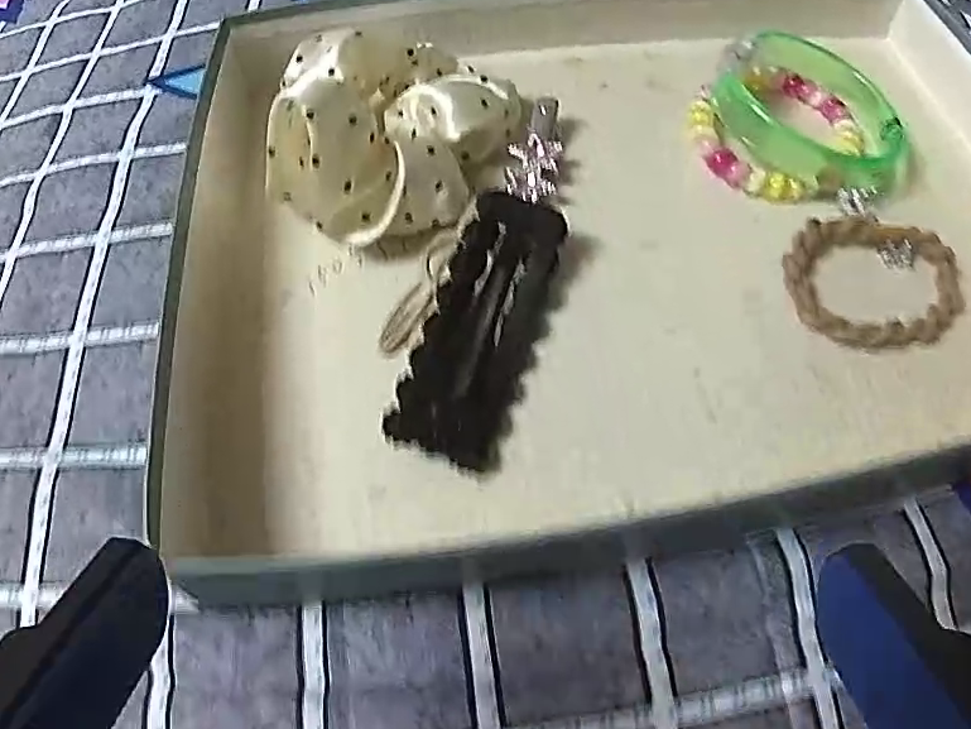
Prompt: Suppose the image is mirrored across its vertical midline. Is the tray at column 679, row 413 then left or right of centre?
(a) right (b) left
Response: b

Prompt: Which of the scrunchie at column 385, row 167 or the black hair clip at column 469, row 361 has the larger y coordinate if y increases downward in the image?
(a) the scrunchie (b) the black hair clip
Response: b

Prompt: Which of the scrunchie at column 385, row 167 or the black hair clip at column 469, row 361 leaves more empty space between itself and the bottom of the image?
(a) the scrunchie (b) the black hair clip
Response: a

